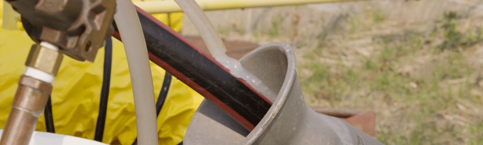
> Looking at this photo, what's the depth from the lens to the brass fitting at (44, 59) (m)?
About 0.375 m
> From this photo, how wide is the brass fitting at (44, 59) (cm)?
About 3.3 cm
